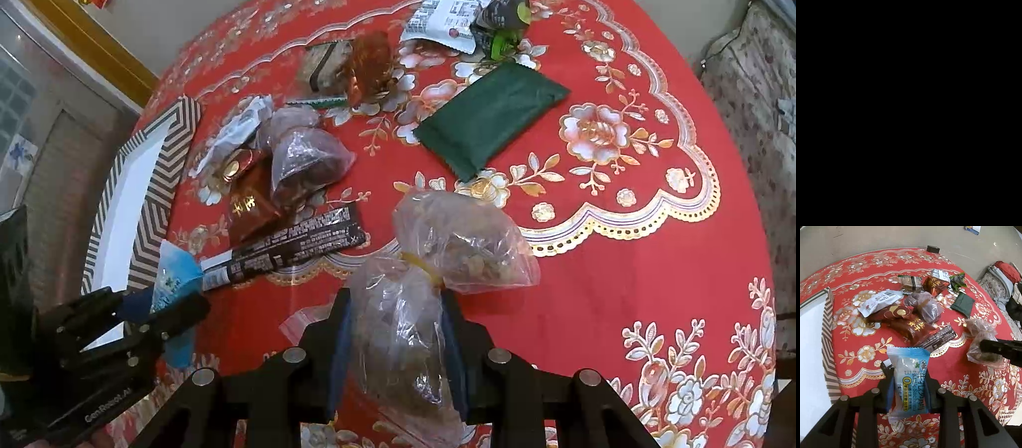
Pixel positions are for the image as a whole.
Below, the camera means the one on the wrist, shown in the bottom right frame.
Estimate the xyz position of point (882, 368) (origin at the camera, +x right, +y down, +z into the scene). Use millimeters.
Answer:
(-43, 46, 146)

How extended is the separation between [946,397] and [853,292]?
10.94 inches

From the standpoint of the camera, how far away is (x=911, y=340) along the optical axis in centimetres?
15.9

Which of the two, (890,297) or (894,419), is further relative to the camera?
(890,297)

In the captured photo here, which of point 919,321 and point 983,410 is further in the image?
point 919,321

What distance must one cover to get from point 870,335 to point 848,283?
19.9 cm

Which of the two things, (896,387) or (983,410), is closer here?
(983,410)

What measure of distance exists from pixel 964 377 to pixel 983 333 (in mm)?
83

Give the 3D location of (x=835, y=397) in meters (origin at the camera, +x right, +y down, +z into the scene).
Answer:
(-0.099, 0.077, 0.094)

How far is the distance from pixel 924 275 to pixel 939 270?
51mm

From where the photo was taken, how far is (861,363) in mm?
147

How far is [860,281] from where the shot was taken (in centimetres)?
24.1

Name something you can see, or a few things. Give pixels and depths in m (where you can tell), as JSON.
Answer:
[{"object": "small black block", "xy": [933, 248]}, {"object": "person", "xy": [1020, 308]}, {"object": "black bar", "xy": [938, 339], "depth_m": 0.173}, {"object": "light blue Milk Sachima packet", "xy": [908, 374], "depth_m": 0.095}, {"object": "white packet", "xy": [879, 301], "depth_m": 0.166}]

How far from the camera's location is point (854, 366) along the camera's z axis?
0.466ft

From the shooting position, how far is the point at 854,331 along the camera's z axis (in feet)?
0.558

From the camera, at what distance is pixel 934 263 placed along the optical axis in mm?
354

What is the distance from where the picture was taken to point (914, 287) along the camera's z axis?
21.4cm

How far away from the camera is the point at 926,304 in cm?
17.2
